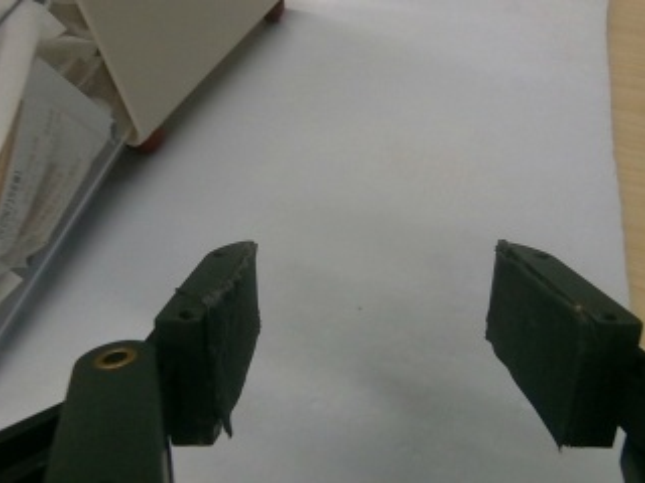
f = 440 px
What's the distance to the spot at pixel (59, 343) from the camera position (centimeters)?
around 14.4 cm
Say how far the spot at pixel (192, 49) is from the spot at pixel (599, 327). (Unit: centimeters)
around 17.8 cm
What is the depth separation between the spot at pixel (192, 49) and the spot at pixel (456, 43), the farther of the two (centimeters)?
around 6.0 cm
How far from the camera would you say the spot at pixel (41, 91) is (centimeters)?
around 12.8 cm
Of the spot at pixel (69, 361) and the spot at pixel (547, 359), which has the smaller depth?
the spot at pixel (547, 359)
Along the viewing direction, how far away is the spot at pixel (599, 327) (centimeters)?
around 6.6 cm
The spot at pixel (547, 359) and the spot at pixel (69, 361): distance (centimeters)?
around 13.8 cm
